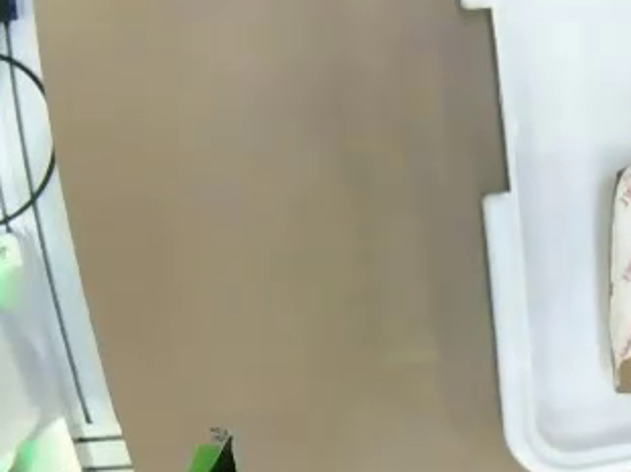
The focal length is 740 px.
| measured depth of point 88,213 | 42.3 cm. |
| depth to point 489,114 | 39.2 cm. |
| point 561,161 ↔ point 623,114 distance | 4.5 cm. |
